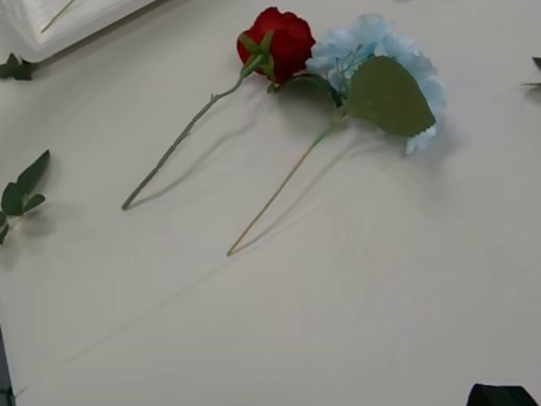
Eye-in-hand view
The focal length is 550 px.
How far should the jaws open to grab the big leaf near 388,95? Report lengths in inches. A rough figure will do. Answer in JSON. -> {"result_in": 3}
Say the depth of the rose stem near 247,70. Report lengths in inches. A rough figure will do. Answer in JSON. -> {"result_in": 26}
